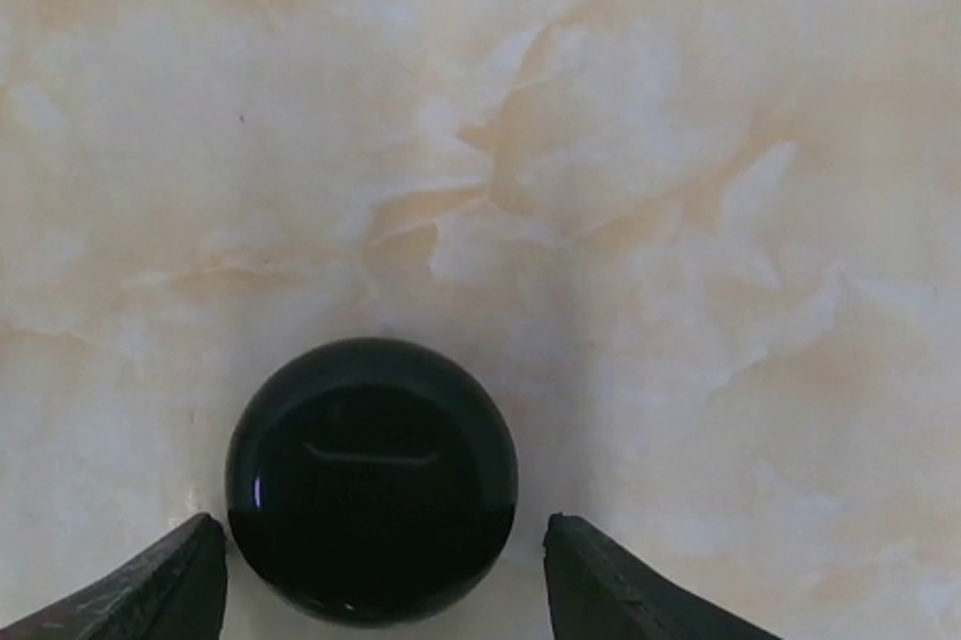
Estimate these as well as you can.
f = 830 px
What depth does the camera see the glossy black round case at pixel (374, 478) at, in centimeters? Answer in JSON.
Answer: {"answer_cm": 13.2}
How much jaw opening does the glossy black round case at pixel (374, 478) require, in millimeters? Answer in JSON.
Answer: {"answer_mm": 48}
